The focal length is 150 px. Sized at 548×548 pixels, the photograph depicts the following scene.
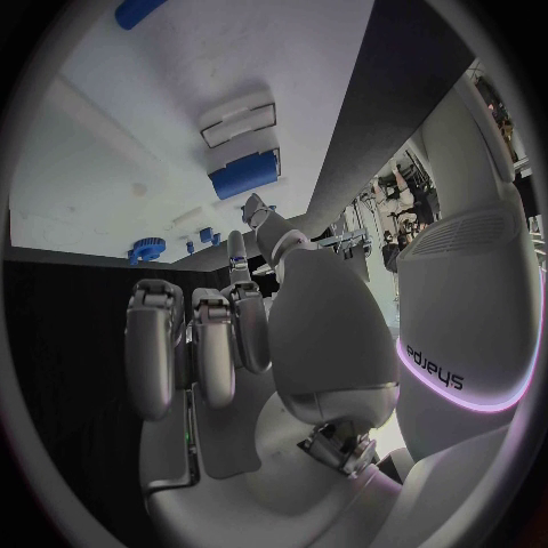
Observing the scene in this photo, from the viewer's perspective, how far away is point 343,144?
0.16 meters

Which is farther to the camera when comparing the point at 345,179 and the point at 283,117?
the point at 345,179

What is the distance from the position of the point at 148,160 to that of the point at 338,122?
0.19 m

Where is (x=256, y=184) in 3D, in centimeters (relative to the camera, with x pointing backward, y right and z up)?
(-13.4, -1.2, 6.8)

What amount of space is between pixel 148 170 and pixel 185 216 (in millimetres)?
101

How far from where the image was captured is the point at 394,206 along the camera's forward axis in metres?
1.87

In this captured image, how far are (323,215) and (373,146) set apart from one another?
0.853 feet

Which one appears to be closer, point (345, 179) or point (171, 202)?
point (171, 202)

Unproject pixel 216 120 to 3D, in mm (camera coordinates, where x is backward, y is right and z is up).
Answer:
(-84, -38, 87)

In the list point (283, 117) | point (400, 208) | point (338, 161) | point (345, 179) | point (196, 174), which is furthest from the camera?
point (400, 208)

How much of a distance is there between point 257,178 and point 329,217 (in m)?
0.40

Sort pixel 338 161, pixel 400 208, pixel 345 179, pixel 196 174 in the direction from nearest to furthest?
pixel 196 174
pixel 338 161
pixel 345 179
pixel 400 208

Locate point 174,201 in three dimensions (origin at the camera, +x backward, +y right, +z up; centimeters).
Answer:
(-16.1, -11.9, 7.2)

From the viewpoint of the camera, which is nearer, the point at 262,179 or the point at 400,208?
the point at 262,179

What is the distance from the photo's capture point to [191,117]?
0.08 m

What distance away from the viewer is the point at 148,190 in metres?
0.12

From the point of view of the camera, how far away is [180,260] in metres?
0.43

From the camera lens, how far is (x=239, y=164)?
0.12 metres

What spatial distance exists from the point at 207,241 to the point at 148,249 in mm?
111

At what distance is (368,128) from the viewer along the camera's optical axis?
131 mm

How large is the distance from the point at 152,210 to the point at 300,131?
0.19 meters

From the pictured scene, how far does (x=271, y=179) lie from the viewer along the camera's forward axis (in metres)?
0.13

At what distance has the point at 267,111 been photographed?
0.283 ft
